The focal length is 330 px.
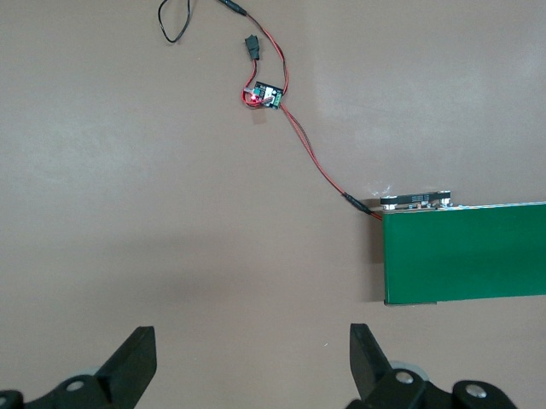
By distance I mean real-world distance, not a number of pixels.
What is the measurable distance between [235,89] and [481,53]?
41.9cm

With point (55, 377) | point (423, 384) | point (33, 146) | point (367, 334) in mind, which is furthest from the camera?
point (55, 377)

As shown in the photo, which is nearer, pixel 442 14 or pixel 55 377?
pixel 442 14

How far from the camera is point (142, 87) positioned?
57.5cm

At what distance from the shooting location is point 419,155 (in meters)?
0.573

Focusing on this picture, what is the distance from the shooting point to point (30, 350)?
2.100ft

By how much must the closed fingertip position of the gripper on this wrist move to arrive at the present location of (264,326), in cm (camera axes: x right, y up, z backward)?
(-1.2, -16.0, -45.4)

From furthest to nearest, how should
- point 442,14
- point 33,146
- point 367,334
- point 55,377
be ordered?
1. point 55,377
2. point 33,146
3. point 442,14
4. point 367,334

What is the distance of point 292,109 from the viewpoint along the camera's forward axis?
572 mm

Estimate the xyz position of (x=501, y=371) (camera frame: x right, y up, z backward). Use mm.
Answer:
(422, -305, -614)

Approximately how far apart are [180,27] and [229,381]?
65.2 cm

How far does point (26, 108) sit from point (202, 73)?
0.325m

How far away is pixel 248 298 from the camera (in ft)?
2.011

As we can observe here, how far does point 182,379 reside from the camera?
0.637 m

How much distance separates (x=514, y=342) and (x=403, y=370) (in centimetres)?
66.4

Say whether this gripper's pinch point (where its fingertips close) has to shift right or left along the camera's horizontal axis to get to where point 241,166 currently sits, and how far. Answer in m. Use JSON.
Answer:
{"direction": "left", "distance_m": 0.050}

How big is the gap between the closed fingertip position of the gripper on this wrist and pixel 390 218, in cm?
40.6

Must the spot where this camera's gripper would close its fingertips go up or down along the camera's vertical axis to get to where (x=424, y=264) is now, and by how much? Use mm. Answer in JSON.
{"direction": "down", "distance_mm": 28}

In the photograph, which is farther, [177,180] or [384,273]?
[177,180]

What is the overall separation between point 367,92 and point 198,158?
12.40 inches

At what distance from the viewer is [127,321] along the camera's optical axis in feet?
2.055

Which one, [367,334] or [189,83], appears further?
[189,83]

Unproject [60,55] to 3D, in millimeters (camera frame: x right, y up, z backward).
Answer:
(-377, 267, -573)

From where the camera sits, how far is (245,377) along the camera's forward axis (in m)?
0.632

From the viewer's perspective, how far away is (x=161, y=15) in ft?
1.838

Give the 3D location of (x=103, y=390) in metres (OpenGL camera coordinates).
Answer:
(-0.056, -0.059, -0.106)

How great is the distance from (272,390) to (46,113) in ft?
2.169
